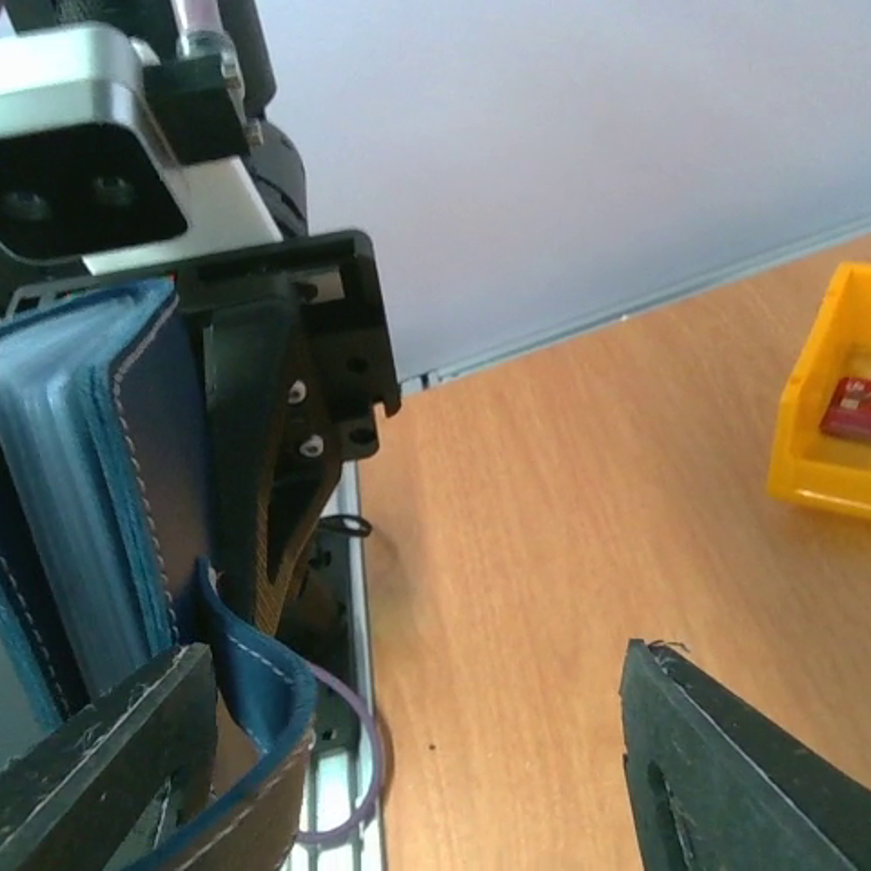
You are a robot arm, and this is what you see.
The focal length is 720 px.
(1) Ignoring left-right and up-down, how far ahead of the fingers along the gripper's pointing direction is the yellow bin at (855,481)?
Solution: approximately 30.9 cm
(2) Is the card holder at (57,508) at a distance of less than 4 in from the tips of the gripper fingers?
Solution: yes
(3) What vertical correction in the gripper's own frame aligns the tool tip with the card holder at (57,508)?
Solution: up by 2.3 cm
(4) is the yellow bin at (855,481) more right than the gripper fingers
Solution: yes
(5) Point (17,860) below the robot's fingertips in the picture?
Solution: yes
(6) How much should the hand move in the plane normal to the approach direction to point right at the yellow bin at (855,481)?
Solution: right by 26.8 cm; down by 14.6 cm
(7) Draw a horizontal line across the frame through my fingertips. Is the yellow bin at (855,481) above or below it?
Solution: above
